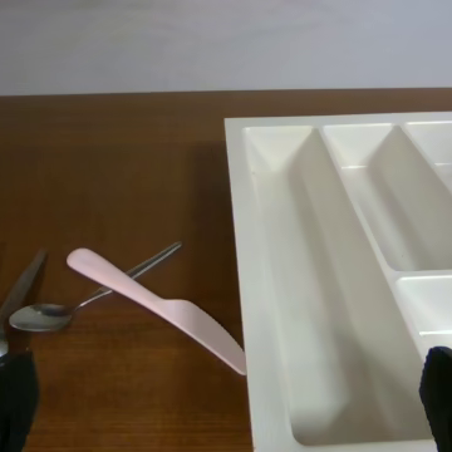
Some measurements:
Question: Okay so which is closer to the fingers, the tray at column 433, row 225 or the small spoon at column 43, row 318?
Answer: the small spoon

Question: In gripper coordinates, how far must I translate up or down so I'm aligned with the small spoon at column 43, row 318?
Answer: down by 4.2 inches

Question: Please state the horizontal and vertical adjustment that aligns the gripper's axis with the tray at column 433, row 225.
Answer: right by 6.6 inches and down by 2.9 inches

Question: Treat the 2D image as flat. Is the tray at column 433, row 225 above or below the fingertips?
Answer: above

